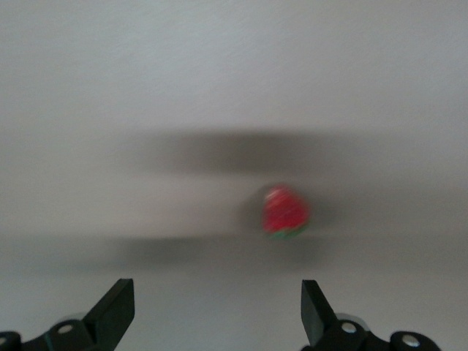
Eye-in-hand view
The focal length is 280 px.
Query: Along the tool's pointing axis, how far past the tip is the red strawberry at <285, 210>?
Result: 2.5 cm
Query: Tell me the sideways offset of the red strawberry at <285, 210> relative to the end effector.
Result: right by 4.3 cm
